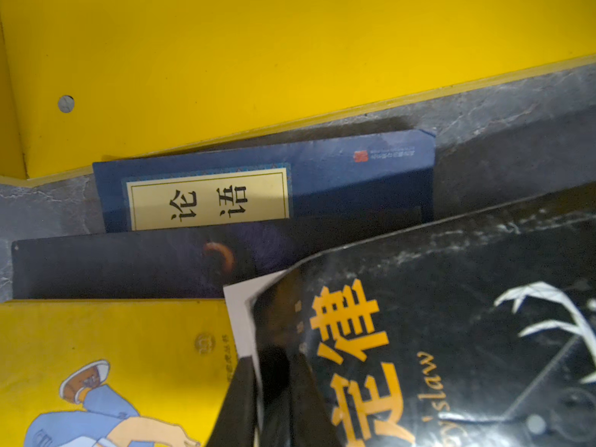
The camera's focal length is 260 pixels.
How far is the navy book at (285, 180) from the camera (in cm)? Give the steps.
True span ≈ 17.7 cm
Opposite edges: (97, 187), (432, 175)
Span in pixels = √((432 − 97)² + (187 − 175)²) = 335 px
Depth = focal length × true span / span in pixels = 260 × 17.7 / 335 = 13.7 cm
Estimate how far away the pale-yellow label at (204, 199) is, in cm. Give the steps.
True span ≈ 8.7 cm
Opposite edges: (130, 207), (288, 192)
Span in pixels = √((288 − 130)² + (207 − 192)²) = 159 px
Depth = focal length × true span / span in pixels = 260 × 8.7 / 159 = 14.2 cm
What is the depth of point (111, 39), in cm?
15.0
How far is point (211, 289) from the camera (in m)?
0.13
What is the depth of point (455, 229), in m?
0.11
